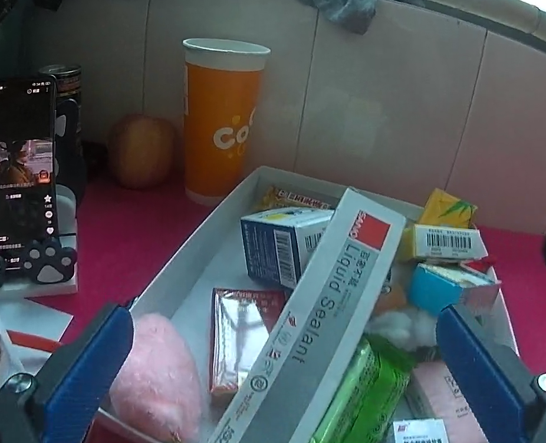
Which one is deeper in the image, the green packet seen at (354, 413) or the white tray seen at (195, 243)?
The white tray.
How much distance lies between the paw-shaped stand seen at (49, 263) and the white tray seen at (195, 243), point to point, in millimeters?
116mm.
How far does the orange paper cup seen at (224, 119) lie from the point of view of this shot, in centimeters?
33.1cm.
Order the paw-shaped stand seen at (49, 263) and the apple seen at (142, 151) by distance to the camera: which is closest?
The paw-shaped stand.
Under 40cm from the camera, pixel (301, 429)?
Yes.
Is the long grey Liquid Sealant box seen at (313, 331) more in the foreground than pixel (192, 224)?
Yes.
